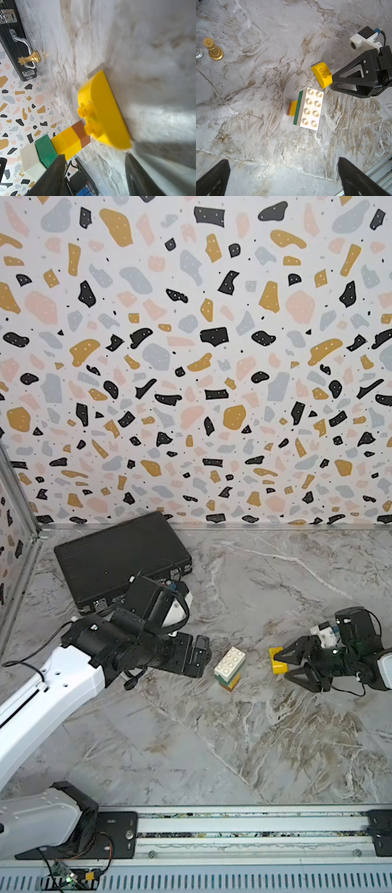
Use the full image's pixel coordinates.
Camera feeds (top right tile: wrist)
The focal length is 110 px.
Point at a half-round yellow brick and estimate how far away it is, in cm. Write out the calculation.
Position in the image: (322, 74)
Endpoints: (317, 64), (329, 85)
Span in pixels = √((329 - 317)² + (85 - 64)²) = 24 px
Physical span ≈ 6.1 cm
Distance = focal length × physical span / span in pixels = 110 × 6.1 / 24 = 28.0 cm
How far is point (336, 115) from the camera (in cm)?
31.0
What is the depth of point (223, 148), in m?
0.237
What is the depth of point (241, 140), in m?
0.247
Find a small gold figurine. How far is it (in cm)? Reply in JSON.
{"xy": [214, 49], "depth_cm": 22.4}
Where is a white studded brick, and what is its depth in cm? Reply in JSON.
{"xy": [309, 110], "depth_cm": 18.3}
